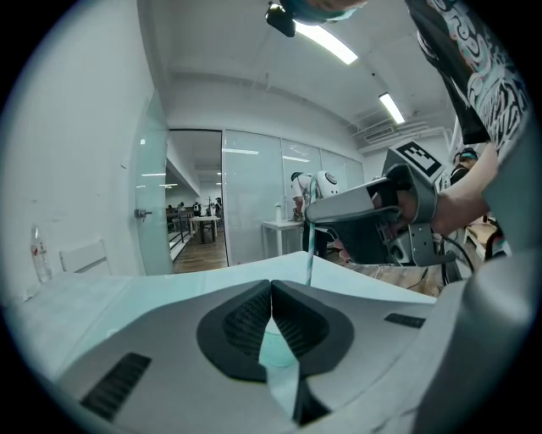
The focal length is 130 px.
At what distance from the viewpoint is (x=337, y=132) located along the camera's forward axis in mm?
3001

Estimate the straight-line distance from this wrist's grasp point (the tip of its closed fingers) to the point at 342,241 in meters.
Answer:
0.089

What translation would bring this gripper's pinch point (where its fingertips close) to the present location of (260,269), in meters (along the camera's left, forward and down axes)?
(0.044, 0.325, 0.141)

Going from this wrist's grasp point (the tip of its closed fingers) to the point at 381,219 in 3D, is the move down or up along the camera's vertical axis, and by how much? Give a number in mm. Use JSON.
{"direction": "up", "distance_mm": 50}

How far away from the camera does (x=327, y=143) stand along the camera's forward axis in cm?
280.0

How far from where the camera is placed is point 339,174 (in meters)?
3.002

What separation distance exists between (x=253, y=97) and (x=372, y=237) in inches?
118.03

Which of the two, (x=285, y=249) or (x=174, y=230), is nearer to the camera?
(x=285, y=249)

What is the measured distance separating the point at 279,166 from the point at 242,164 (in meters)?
0.670

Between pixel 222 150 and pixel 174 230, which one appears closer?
pixel 222 150

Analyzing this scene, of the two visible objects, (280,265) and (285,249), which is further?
(285,249)

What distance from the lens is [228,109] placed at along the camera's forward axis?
1.780 m

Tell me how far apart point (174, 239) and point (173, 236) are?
0.261ft

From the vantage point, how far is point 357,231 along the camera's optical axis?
133 millimetres

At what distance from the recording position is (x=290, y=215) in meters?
2.351

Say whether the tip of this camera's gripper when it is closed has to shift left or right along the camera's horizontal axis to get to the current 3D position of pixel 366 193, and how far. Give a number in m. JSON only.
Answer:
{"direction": "right", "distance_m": 0.090}

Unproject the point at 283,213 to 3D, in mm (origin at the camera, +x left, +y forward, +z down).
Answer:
(-231, 2283, -46)

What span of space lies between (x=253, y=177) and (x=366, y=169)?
4.066m

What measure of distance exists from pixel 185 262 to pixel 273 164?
252.7 centimetres

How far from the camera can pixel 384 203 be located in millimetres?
105

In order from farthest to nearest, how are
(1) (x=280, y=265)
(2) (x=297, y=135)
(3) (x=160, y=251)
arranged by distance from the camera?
(2) (x=297, y=135)
(3) (x=160, y=251)
(1) (x=280, y=265)

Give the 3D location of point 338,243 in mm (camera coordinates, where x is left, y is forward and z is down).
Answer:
(-86, 149, 35)

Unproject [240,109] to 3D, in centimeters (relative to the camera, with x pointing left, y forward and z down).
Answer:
(54.3, 186.6, -189.8)

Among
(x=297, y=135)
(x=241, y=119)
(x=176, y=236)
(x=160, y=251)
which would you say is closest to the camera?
(x=160, y=251)

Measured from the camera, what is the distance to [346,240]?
140 mm

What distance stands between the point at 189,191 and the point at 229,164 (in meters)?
2.052

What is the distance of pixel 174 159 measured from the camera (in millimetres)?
2080
